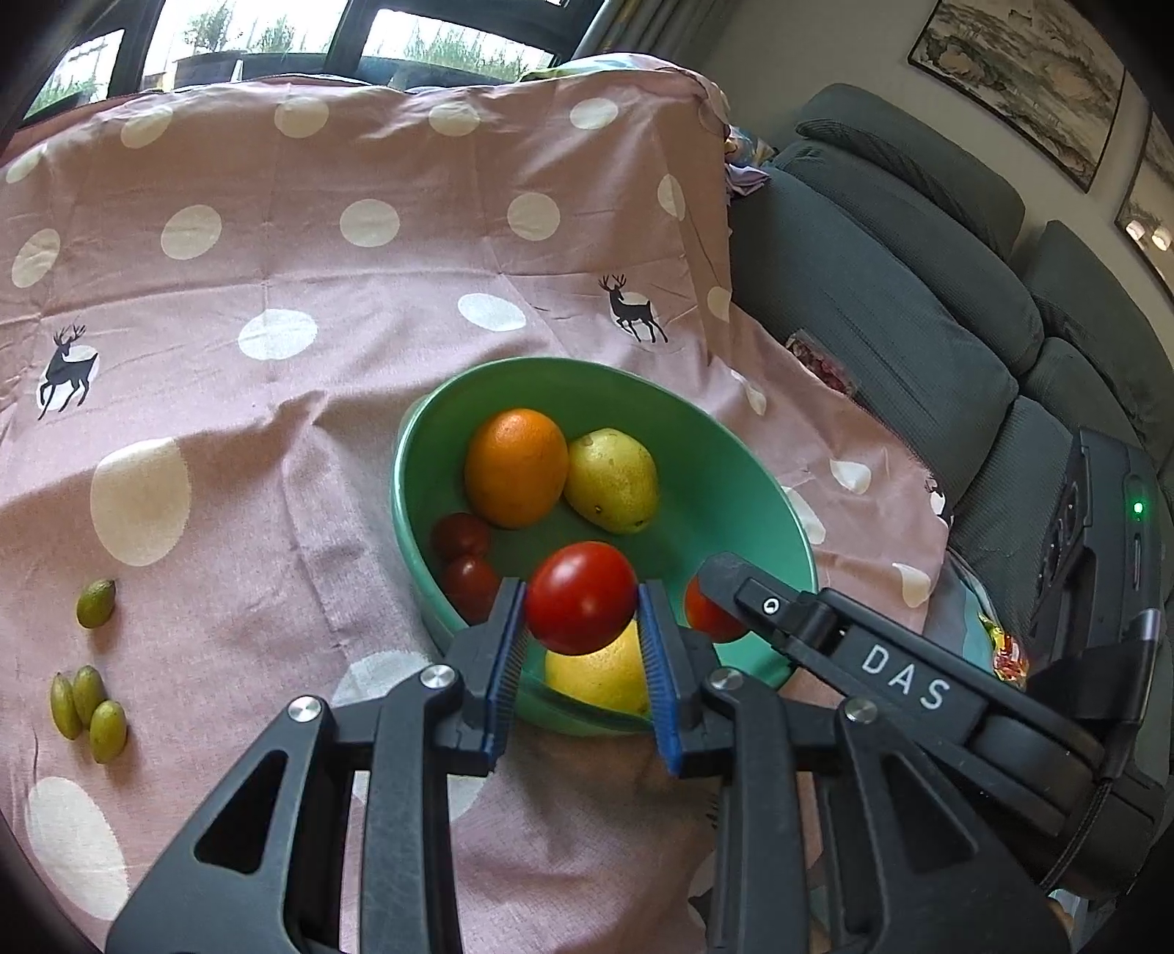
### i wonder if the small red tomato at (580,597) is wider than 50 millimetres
No

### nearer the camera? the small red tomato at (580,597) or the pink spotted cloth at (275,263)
small red tomato

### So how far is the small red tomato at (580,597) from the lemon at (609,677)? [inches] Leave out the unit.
3

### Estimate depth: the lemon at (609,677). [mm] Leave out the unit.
159

